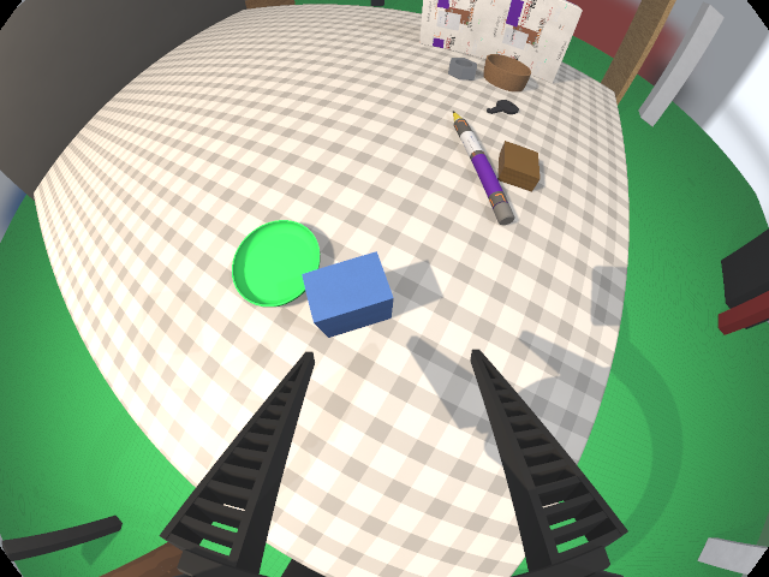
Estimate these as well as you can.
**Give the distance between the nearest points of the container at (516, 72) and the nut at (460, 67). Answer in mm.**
10

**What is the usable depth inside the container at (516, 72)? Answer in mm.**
22

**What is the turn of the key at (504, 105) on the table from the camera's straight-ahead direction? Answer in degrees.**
58

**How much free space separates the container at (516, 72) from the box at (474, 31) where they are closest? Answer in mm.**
29

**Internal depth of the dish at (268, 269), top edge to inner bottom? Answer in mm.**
7

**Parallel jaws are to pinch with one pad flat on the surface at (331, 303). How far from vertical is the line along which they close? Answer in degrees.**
0

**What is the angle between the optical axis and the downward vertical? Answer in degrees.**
20

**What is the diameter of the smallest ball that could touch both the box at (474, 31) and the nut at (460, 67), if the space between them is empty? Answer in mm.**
59

